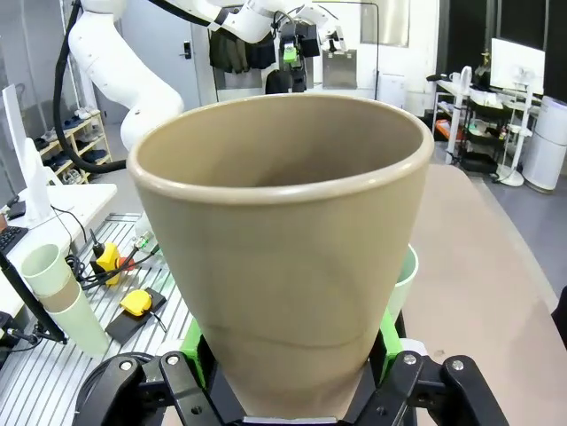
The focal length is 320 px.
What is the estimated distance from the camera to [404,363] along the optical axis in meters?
0.09

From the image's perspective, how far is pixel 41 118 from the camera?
230.0 cm

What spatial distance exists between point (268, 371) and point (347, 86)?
419.2cm

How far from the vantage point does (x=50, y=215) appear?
2.877 ft

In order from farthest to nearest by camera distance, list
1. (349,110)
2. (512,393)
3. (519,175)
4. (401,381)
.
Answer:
(519,175) → (512,393) → (349,110) → (401,381)

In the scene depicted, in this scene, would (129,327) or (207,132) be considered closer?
(207,132)

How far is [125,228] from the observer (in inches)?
35.66

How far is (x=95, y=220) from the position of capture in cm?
90.5

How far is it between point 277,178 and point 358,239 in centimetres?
7.1

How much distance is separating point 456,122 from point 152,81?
9.028 feet

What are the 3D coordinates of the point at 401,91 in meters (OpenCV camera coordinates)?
(1.438, -1.601, 3.525)

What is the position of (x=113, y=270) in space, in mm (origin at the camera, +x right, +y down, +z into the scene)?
(-412, 114, 694)

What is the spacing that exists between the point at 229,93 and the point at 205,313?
436.4cm

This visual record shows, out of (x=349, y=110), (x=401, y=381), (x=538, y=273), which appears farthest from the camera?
(x=538, y=273)

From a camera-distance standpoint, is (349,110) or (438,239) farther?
(438,239)

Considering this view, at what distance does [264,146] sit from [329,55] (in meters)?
4.07

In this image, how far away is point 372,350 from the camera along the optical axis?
0.382 feet

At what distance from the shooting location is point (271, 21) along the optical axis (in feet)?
2.22

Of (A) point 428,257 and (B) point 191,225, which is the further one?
(A) point 428,257

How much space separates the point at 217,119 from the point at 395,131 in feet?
0.20

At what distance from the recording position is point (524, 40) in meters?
3.01

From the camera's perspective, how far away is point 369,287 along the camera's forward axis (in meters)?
0.07

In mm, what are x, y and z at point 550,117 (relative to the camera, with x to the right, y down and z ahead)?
(2304, -909, 1965)
